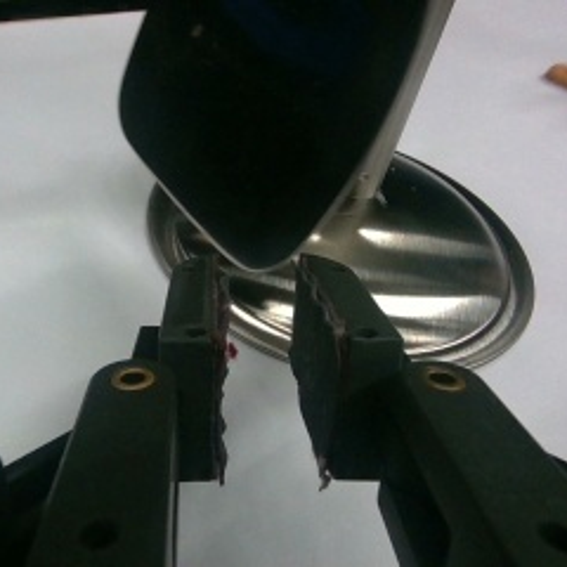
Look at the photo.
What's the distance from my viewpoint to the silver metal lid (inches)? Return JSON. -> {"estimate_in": 7.4}
